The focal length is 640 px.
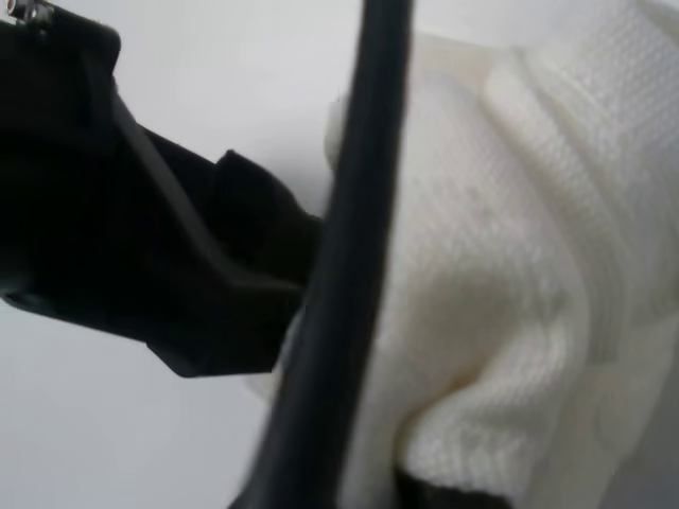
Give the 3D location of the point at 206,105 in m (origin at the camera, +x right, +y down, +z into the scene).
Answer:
(-0.055, -0.061, 0.261)

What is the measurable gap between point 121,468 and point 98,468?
0.018 meters

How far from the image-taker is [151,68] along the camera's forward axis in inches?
11.03

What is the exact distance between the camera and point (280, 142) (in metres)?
0.237

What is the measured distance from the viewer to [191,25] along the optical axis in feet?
0.874

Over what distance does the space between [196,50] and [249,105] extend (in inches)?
1.55

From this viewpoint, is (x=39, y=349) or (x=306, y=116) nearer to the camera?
(x=306, y=116)

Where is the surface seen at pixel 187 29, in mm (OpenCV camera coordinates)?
(-64, -94, 268)

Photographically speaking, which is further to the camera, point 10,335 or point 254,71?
point 10,335

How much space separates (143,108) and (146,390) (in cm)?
12.1

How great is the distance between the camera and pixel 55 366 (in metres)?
0.318

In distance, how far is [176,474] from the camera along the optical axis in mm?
262

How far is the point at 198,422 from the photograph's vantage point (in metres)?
0.255

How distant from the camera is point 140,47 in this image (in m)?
0.284

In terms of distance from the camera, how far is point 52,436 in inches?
12.57

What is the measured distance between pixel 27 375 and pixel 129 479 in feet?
0.302
